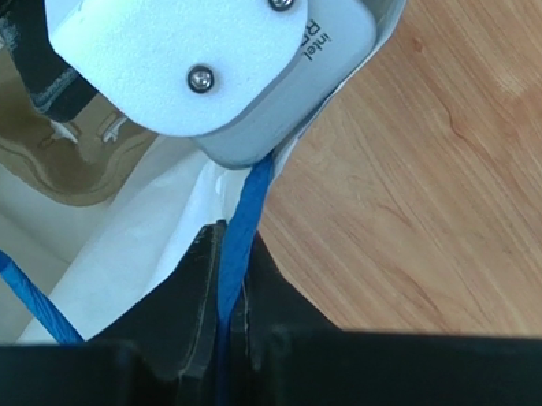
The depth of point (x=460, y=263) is 0.412 m.
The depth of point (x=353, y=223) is 0.403 m.
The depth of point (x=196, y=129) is 0.115 m.
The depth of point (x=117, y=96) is 0.111 m.
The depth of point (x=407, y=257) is 0.410 m.
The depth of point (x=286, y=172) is 0.393 m.
